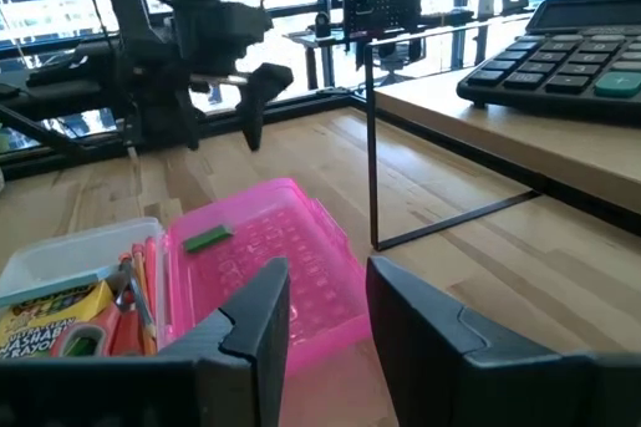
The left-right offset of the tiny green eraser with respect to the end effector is 10.2 cm to the left.
